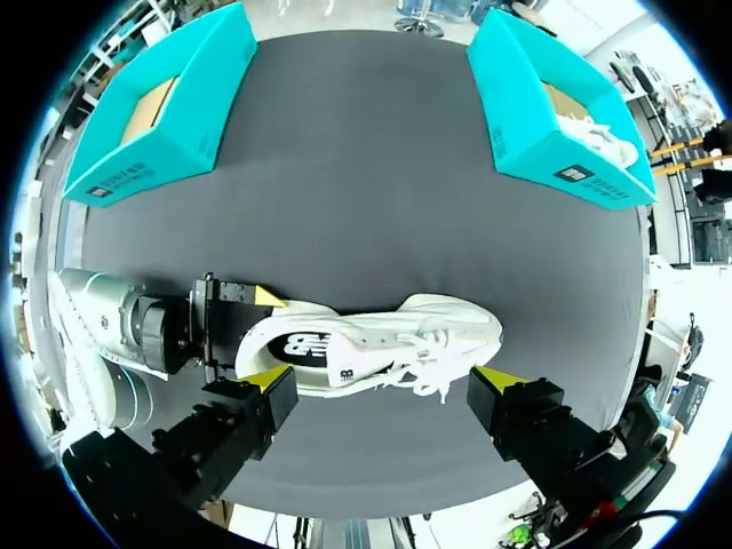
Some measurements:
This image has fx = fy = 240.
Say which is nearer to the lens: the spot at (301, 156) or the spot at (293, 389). The spot at (293, 389)
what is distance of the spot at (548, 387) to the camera 7.0 cm
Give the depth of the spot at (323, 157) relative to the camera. 27.4 cm
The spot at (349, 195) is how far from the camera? 28.0 cm
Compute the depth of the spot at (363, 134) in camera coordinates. 27.8 cm
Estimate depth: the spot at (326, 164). 27.5 cm
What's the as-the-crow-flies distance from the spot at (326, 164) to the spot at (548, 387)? 31.1 cm
